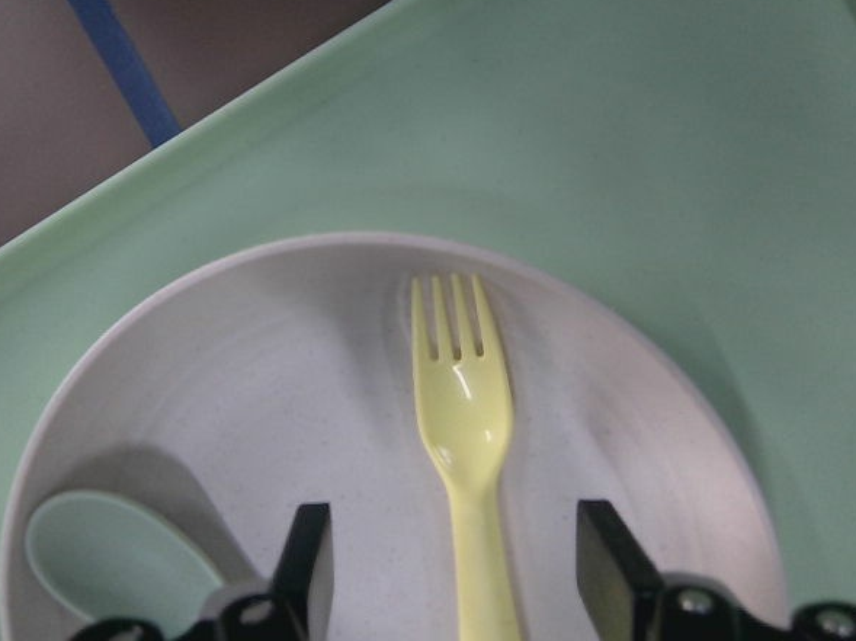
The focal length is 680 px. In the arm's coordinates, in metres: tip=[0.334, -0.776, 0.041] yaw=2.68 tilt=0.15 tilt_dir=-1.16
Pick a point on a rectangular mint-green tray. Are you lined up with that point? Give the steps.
Rectangular mint-green tray: at (630, 118)
Spot straight below the gripper: (456, 515)
Offset right in the picture ~ 0.049 m
Offset up in the picture ~ 0.102 m
Picture right, in the arm's axes = (cos(yaw), sin(yaw)) = (cos(2.68), sin(2.68)) = (-0.895, 0.445)
Picture up, in the arm's axes = (-sin(yaw), cos(yaw)) = (-0.445, -0.895)
Move = offset right * picture right + offset up * picture up = 0.049 * (-0.895, 0.445) + 0.102 * (-0.445, -0.895) = (-0.089, -0.069) m
Target = tip + move = (0.334, -0.776) + (-0.089, -0.069) = (0.245, -0.845) m
Distance to move = sqrt((-0.089)**2 + (-0.069)**2) = 0.113 m
Lined up (within 0.02 m)? 0.113 >= 0.02, so no
